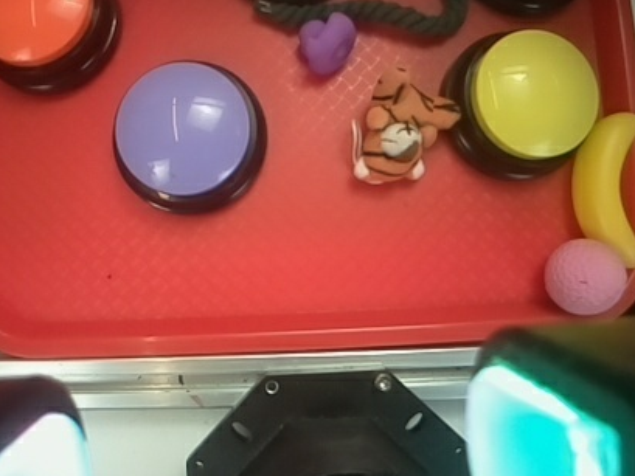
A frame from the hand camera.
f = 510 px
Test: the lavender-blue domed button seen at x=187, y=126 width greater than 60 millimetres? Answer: Yes
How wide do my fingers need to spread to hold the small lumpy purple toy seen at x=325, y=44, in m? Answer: 0.032 metres
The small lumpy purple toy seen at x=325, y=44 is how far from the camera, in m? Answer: 0.276 metres
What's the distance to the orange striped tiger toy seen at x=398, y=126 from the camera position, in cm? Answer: 27.1 centimetres
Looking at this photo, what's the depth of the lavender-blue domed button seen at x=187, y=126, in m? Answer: 0.269 metres
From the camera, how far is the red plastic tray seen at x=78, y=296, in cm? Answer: 29.4 centimetres
